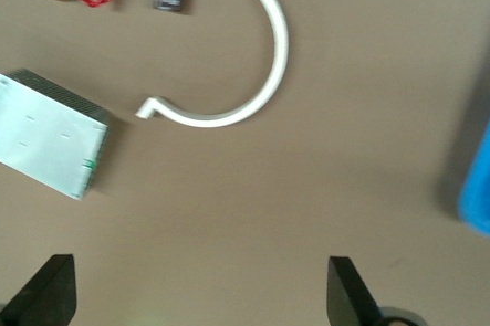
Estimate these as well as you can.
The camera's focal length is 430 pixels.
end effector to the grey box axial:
29 cm
